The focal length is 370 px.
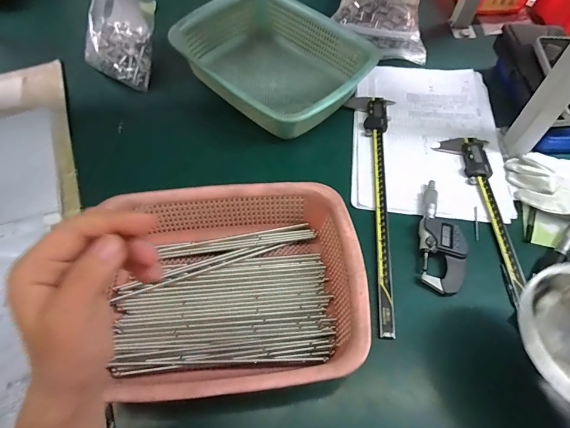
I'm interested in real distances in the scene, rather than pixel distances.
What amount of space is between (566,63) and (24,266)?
55.3 centimetres

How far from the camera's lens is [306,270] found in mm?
452

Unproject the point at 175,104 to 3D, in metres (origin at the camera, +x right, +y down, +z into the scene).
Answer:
(-0.199, -0.199, 0.679)

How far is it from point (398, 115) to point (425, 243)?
0.232 m

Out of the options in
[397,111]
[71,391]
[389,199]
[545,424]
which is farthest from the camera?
[397,111]

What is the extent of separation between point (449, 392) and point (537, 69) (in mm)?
467

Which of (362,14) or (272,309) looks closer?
(272,309)

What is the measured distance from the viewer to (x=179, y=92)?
0.665m

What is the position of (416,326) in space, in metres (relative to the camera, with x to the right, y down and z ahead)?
(0.154, 0.132, 0.439)

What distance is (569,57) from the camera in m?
0.424

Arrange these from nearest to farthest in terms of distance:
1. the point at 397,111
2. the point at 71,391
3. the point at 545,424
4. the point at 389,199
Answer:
the point at 71,391, the point at 545,424, the point at 389,199, the point at 397,111

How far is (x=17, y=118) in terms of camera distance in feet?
1.798

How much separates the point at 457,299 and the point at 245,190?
278 mm

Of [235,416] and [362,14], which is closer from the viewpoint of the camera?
[235,416]

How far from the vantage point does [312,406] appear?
0.424 m

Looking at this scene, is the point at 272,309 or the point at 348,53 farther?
the point at 348,53

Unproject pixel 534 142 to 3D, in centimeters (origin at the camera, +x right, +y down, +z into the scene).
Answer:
(34.7, -9.9, 52.0)

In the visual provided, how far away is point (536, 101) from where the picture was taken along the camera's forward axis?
1.581ft

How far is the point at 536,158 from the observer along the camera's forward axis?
532 millimetres

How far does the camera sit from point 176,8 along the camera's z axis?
80.7 centimetres

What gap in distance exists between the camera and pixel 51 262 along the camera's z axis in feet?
0.642

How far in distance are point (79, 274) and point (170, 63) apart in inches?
20.71

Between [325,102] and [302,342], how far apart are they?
1.034 feet
